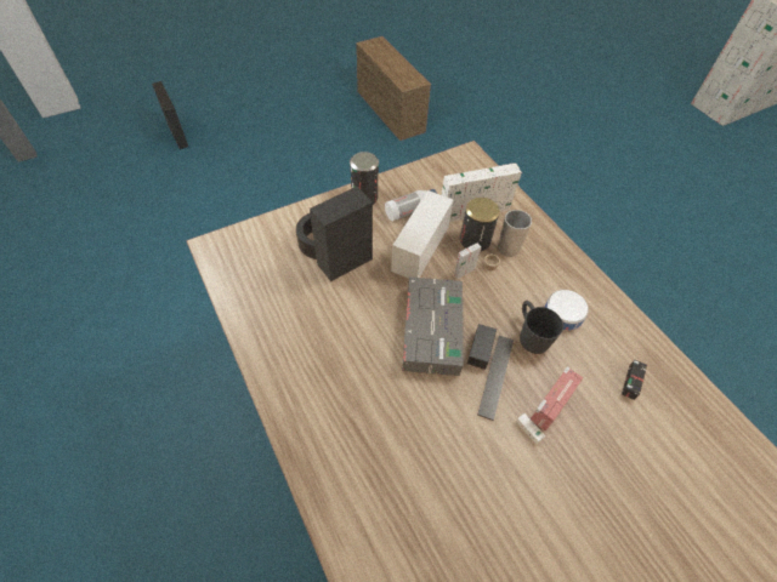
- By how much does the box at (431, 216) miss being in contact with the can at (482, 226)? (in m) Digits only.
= 0.04
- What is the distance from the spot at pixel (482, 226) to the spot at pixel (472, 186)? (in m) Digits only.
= 0.11
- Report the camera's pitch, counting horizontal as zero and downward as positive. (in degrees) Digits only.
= 55
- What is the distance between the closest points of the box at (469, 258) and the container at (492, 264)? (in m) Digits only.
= 0.02
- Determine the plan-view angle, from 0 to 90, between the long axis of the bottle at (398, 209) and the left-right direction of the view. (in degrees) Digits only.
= 29
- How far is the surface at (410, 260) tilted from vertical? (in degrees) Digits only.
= 1
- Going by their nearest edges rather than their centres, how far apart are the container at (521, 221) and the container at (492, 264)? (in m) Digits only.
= 0.03
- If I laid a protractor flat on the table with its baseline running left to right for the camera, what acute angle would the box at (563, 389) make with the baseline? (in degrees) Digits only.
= 50
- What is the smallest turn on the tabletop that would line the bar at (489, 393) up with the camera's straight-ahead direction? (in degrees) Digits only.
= 18
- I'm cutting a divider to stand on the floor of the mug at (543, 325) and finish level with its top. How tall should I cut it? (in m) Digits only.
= 0.06
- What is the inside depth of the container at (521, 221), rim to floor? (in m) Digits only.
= 0.09
